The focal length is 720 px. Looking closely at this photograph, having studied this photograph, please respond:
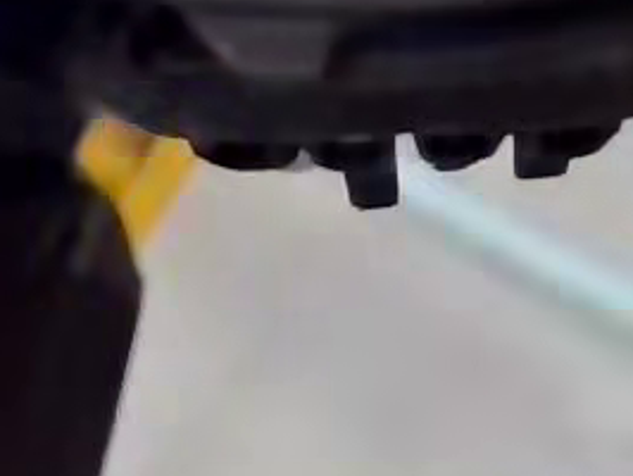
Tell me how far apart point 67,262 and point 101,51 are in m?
0.017

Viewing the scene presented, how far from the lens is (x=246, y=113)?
6.8 centimetres

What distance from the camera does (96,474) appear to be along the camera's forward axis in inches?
2.82

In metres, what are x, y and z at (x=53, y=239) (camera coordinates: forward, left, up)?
(0.059, 0.021, 0.000)

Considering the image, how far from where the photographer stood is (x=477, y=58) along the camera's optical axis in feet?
0.209

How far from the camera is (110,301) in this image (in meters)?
0.067

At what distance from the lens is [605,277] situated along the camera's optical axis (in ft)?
2.507

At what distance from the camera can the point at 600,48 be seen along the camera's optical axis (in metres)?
0.063

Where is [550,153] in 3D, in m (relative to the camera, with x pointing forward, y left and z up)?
(0.100, -0.033, 0.012)

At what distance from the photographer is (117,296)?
69 millimetres

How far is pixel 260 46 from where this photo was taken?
0.199ft

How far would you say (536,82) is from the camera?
0.067 m

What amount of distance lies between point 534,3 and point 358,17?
0.014 metres

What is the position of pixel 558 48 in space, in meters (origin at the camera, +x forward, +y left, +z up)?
(0.062, -0.021, 0.016)
